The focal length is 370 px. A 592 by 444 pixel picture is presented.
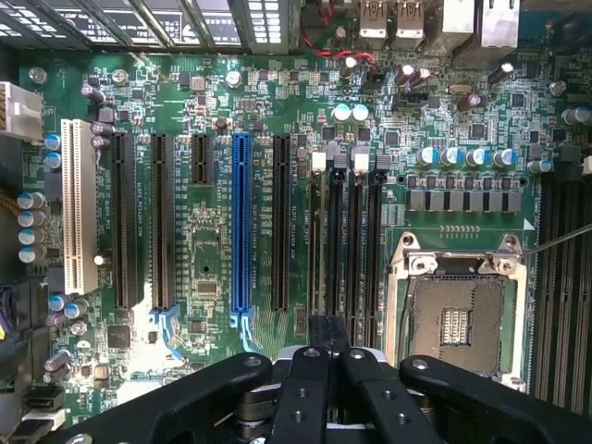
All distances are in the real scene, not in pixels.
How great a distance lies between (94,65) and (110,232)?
0.085 meters

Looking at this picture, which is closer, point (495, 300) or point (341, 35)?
point (341, 35)

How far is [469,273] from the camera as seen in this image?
0.194 m

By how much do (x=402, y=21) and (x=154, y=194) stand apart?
0.476ft

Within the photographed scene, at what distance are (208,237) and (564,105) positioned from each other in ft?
0.657

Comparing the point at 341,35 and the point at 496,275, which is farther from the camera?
the point at 496,275

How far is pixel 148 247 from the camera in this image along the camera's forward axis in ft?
0.620

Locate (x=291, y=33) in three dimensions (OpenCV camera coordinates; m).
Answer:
(-0.002, -0.088, 0.166)

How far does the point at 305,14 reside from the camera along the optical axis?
171mm

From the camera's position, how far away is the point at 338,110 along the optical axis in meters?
0.182

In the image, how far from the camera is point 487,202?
0.611 ft

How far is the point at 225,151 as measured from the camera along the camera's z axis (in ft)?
0.616

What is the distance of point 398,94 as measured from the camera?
0.593ft

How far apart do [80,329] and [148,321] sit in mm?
36

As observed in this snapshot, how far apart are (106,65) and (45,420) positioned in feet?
0.608

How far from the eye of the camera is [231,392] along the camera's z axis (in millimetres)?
95

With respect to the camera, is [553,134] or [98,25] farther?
[553,134]

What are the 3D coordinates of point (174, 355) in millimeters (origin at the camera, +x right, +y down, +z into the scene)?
(-64, 69, 193)

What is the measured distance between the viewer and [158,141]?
0.588 feet

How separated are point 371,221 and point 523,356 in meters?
0.114

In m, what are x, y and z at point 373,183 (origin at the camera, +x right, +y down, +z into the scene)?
(0.040, -0.022, 0.185)
